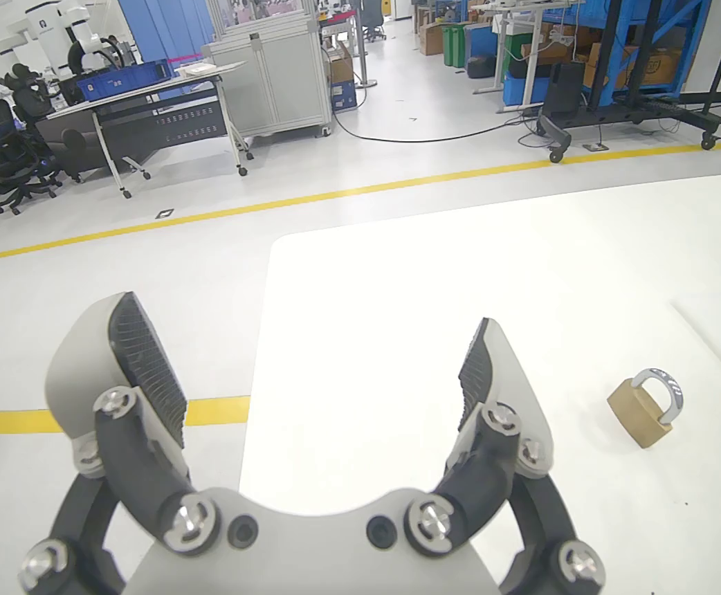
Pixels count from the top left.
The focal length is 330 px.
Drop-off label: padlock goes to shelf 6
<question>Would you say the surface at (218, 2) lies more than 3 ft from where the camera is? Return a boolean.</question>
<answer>True</answer>
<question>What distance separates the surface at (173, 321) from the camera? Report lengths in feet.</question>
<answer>5 ft.</answer>
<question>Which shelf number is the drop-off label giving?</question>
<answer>Shelf 6</answer>
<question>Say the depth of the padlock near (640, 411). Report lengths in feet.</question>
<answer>1 ft.</answer>
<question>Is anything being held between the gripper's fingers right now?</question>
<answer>No, nothing.</answer>
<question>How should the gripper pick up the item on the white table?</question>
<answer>Close the fingers gently around its solid body and lift it straight up.</answer>
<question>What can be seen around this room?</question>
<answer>Gripper, white table, padlock, desk, chairs, cabinet, boxes, cable, blue frame</answer>
